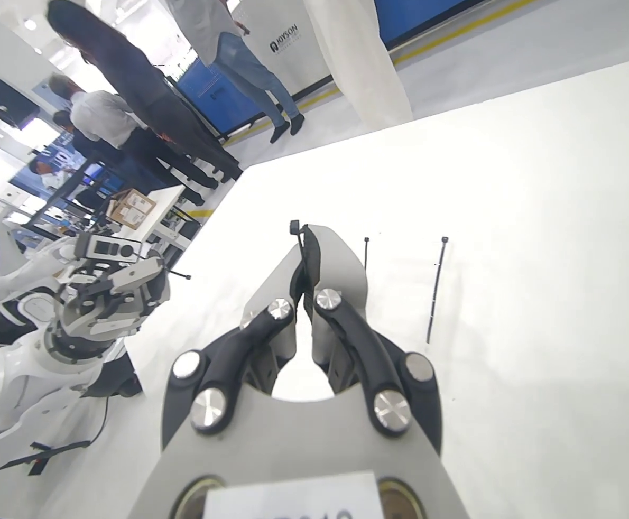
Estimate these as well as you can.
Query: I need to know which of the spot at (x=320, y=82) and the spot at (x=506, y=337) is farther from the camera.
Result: The spot at (x=320, y=82).
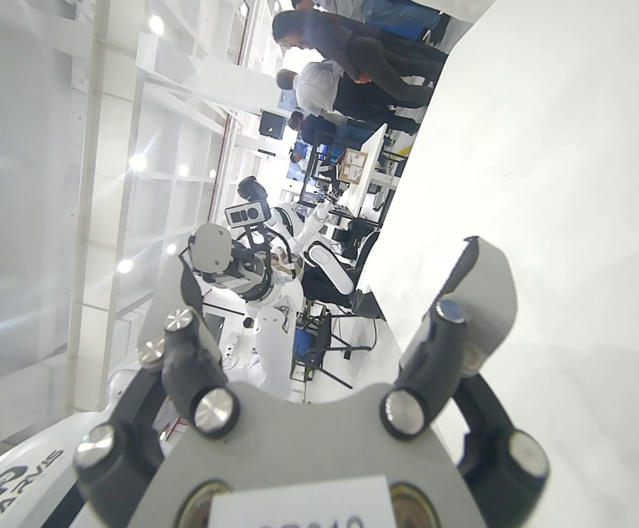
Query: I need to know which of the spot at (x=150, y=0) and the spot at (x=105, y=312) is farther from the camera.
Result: The spot at (x=105, y=312).
